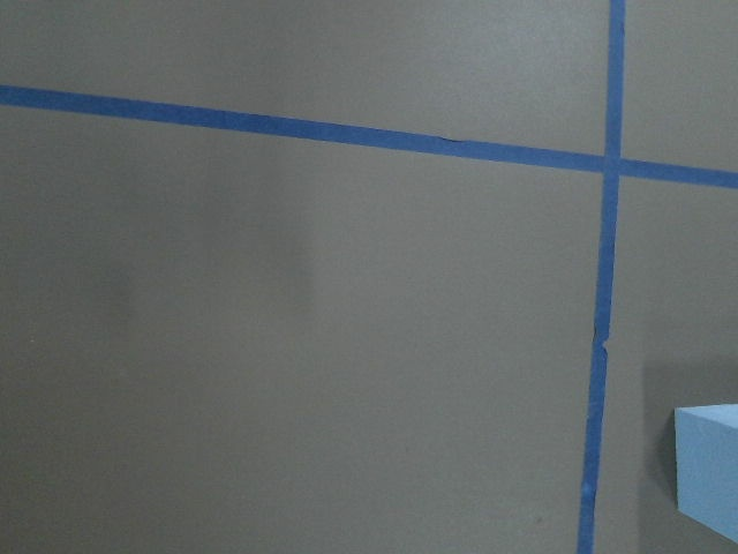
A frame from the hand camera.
What's the range from the camera to the spot at pixel (200, 311)?
(a) 276 millimetres
(b) 562 millimetres
Answer:
(a) 276 millimetres
Please report the distance between the lens and the spot at pixel (699, 84).
(a) 316 millimetres
(b) 226 millimetres
Answer:
(a) 316 millimetres
How far apart are the spot at pixel (723, 152) and the spot at pixel (148, 433) in real space, point to point?
(a) 172 millimetres
(b) 361 millimetres
(c) 757 millimetres
(d) 82 millimetres
Answer:
(b) 361 millimetres
How far is the spot at pixel (723, 152) from where the picture was taken?
(a) 162 millimetres
(b) 317 millimetres
Answer:
(b) 317 millimetres
